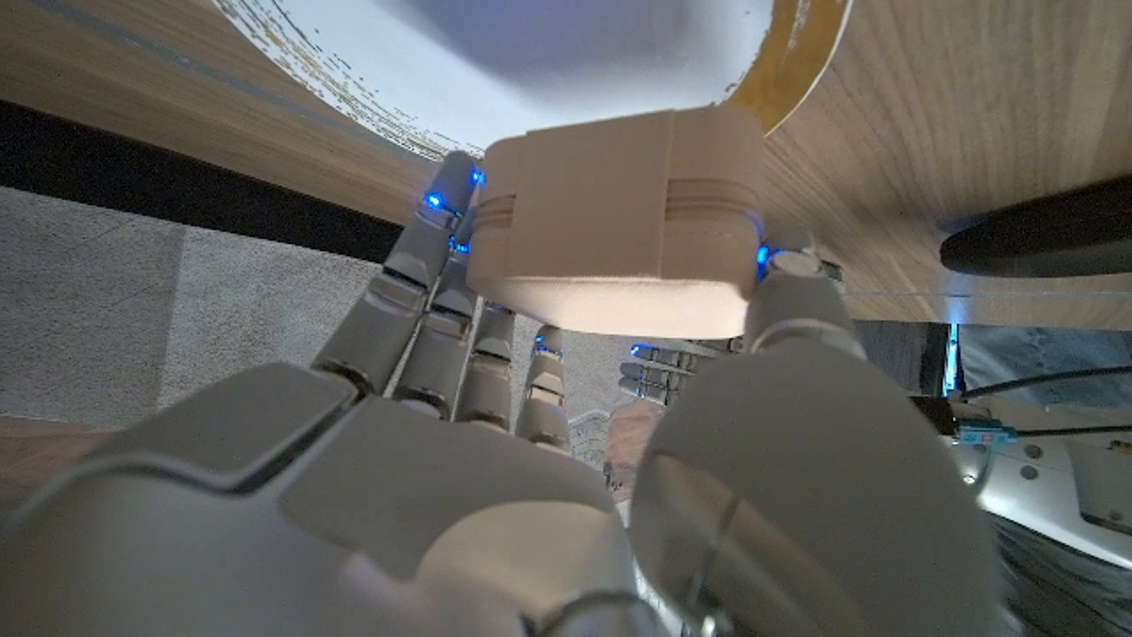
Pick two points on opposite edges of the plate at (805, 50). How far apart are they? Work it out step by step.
True span ~ 25.8 cm
Edge pixels: (296, 79), (818, 79)
Span in the image = 818 - 296 = 522 px
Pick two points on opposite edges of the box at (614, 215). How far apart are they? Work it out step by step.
True span ~ 8.0 cm
Edge pixels: (478, 207), (752, 225)
Span in the image = sqrt((752 - 478)**2 + (225 - 207)**2) = 275 px
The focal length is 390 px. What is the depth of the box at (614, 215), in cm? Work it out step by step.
Distance from the camera = focal length * true span / span in the image = 390 * 8.0 / 275 = 11.3 cm
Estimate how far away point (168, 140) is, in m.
0.382
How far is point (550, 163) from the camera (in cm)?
11.7
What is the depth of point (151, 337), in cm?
38.9
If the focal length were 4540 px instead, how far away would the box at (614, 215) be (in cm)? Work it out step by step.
Distance from the camera = focal length * true span / span in the image = 4540 * 8.0 / 275 = 132.1 cm
